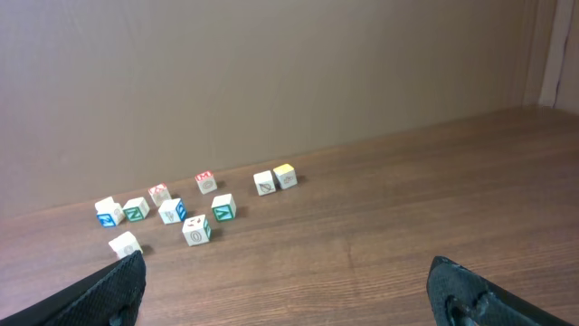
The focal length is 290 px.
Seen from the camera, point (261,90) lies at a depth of 57.6 cm.
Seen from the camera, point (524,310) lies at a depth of 6.1 cm.
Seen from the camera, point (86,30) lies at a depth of 51.2 cm.
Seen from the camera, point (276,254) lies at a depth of 37.3 cm.
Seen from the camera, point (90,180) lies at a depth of 63.8 cm.
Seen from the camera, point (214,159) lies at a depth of 63.5 cm.
